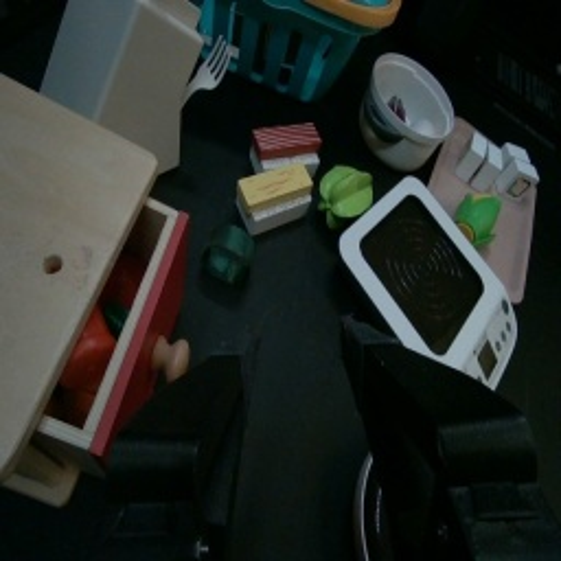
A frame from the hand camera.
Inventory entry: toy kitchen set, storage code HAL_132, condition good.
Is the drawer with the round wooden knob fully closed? No, the drawer is open.
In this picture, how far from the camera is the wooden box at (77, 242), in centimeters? 17.8
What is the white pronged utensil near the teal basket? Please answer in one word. Fork
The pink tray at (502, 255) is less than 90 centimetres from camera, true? yep
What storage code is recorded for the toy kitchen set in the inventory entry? The recorded storage code is HAL_132.
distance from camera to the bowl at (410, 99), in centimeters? 48.2
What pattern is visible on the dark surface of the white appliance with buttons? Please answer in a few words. Concentric circles
